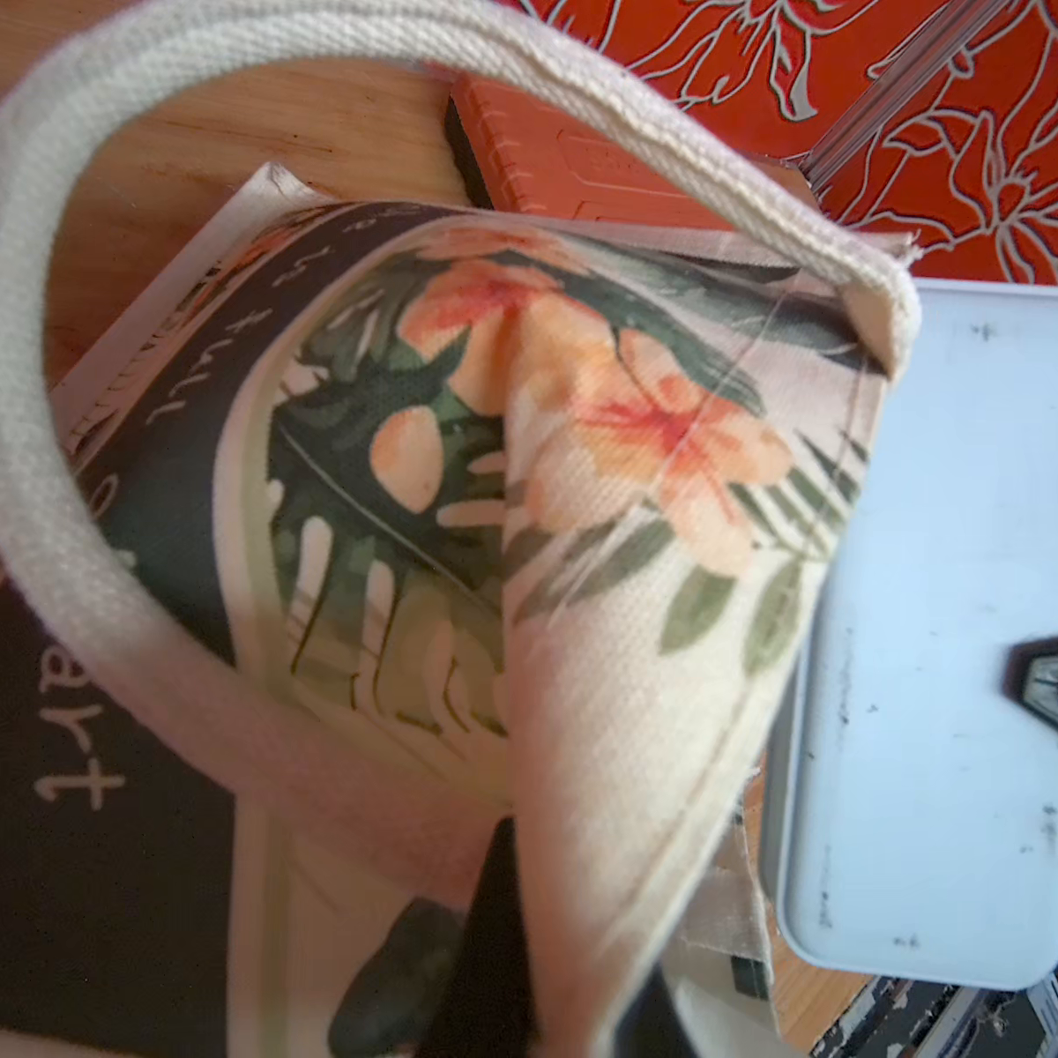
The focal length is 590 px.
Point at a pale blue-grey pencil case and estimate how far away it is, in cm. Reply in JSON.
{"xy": [972, 596], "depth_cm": 16.9}
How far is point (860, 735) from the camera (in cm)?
17.6
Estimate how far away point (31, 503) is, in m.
0.113
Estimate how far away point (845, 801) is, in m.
0.179
